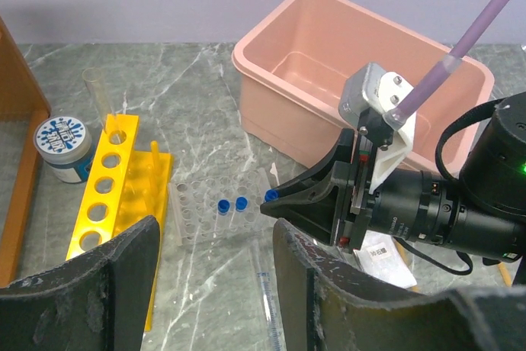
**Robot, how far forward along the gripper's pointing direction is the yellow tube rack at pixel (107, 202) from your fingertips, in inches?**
5 in

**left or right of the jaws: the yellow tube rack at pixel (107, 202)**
Left

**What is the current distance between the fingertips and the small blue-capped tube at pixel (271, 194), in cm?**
20 cm

